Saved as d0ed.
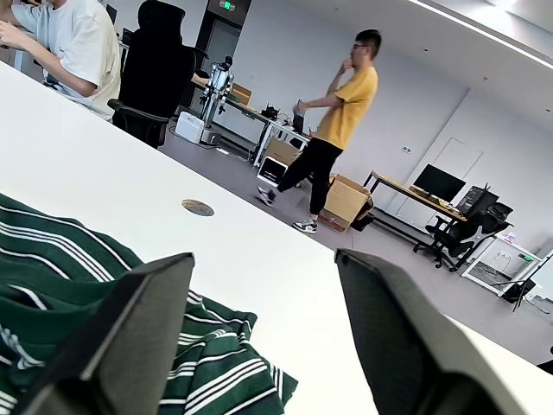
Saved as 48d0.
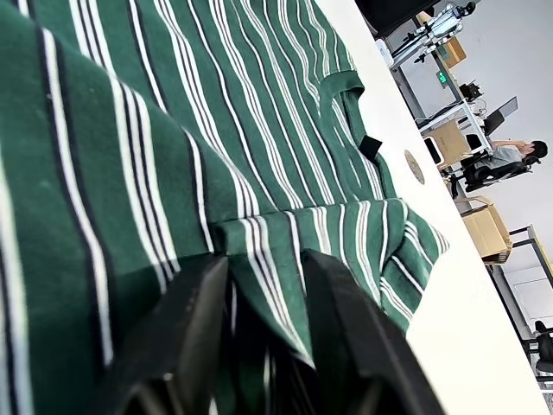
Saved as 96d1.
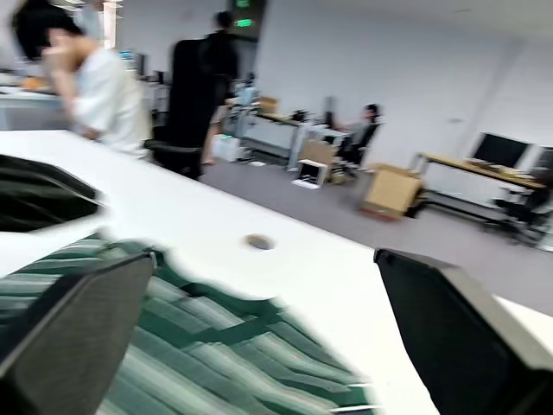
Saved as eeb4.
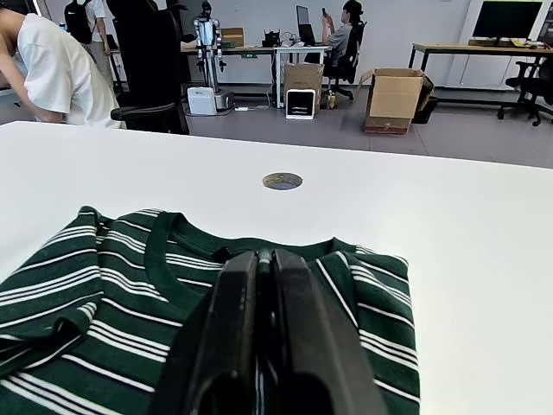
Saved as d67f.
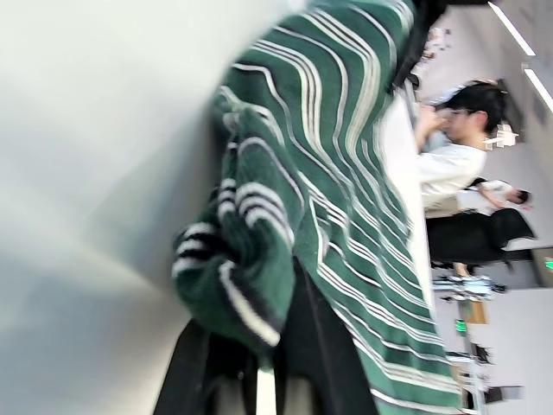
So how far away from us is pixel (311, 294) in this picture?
2.6 in
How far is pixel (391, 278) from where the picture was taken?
9.2 in
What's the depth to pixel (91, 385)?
3.2 in
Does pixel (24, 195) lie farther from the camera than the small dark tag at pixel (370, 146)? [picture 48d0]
no
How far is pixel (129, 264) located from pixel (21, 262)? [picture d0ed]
3.0 in
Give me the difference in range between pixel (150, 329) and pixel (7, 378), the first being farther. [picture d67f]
1.2 in
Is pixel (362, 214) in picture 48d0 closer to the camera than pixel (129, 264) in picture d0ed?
yes
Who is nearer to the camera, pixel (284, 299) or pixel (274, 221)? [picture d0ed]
pixel (284, 299)
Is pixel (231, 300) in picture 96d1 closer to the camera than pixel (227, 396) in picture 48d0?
no
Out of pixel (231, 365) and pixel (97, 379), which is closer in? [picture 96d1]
pixel (97, 379)
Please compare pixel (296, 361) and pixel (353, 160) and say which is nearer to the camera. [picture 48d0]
pixel (296, 361)
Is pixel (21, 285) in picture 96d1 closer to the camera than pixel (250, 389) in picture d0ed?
no
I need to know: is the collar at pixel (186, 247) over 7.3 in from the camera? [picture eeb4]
yes
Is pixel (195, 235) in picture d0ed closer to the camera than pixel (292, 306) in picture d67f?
no
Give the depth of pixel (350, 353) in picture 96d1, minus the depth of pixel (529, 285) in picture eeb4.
2.3 in
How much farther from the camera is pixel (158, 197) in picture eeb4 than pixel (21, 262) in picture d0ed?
5.6 in
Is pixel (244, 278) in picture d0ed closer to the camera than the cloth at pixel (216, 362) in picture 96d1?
no
